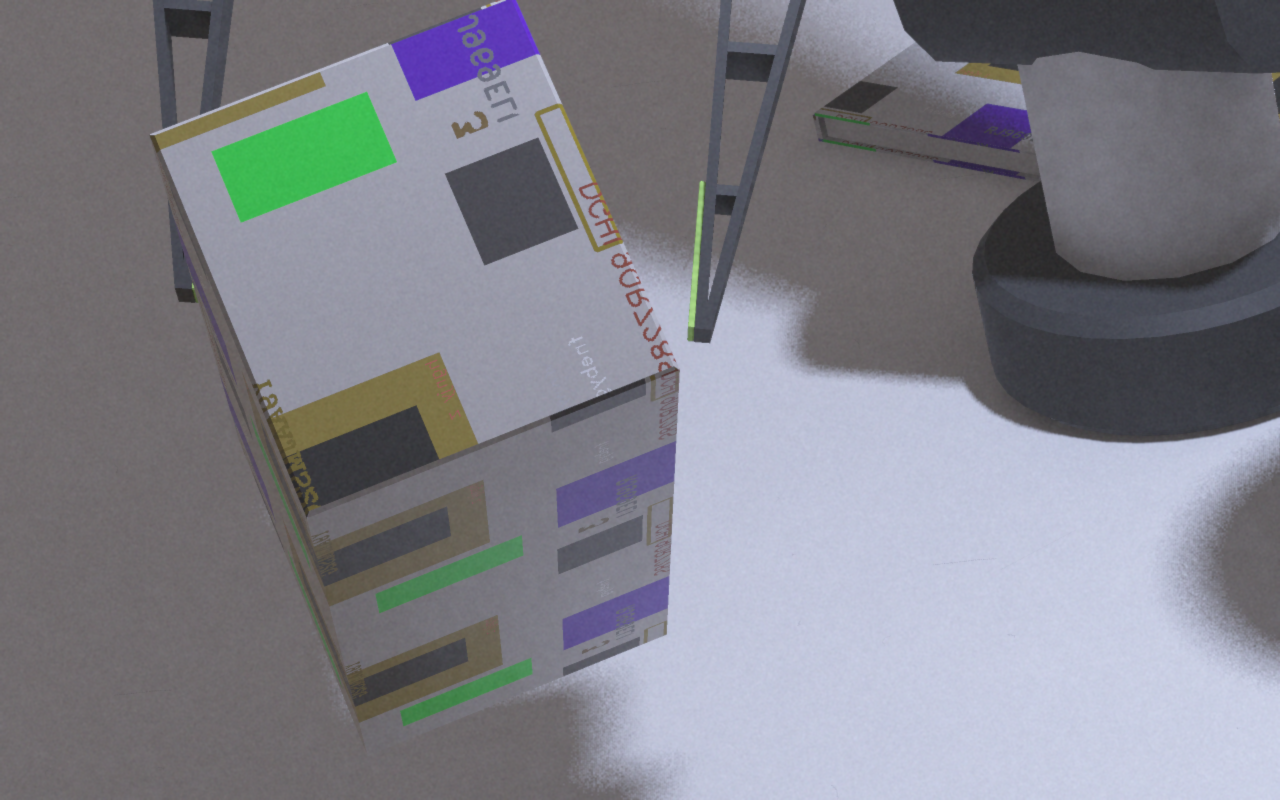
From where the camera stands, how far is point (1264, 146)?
1057 millimetres

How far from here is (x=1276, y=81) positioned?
1.202 metres

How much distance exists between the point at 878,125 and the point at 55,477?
0.864 feet

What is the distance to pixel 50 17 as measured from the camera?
1496 mm

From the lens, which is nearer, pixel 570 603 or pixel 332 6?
pixel 570 603

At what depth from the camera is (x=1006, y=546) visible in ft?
3.393

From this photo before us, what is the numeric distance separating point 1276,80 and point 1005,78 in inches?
3.38

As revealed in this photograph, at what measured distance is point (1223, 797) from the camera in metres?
0.922

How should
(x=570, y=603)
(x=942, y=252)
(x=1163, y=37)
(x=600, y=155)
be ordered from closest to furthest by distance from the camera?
(x=570, y=603) → (x=1163, y=37) → (x=942, y=252) → (x=600, y=155)

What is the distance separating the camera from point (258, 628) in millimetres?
1083

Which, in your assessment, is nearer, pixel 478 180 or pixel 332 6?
pixel 478 180

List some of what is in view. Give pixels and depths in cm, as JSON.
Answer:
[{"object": "box", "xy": [435, 368], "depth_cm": 71.8}]

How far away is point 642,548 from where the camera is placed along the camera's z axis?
82.0 centimetres

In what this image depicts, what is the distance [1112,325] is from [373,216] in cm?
36.3

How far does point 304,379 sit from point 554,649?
6.47 inches

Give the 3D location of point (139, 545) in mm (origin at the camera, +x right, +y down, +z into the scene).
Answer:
(-136, 40, 1137)

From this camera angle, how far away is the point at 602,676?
3.362 ft

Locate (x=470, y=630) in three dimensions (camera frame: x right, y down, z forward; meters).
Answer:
(-0.033, 0.045, 0.825)
